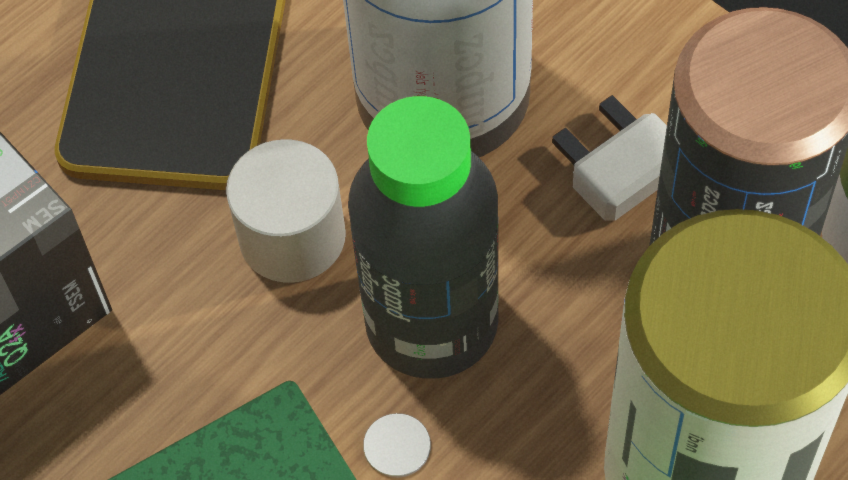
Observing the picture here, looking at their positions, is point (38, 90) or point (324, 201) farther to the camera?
point (38, 90)

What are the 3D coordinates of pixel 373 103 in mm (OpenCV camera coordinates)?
(-18, -48, 660)

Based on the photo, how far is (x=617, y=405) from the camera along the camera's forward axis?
553mm

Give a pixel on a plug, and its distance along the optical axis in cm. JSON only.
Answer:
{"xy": [617, 161], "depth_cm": 65.7}

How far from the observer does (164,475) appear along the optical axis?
584 millimetres

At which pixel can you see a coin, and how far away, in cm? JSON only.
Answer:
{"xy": [396, 445], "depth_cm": 62.3}

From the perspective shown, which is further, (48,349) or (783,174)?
(48,349)

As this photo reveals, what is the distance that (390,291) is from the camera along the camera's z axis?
585mm

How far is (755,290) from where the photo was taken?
51.1 centimetres

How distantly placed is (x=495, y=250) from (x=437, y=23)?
0.075 m

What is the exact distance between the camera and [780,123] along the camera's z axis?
52.3cm

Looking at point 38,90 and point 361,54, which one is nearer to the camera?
point 361,54

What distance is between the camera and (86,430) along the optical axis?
0.631 metres

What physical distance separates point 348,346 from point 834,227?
0.171m

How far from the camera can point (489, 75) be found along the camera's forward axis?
634mm

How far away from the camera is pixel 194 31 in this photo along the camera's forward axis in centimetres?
69.9

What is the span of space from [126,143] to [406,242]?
159 millimetres

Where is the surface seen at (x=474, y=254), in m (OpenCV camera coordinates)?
(0.015, 0.004, 0.571)

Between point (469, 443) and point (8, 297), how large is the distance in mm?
158
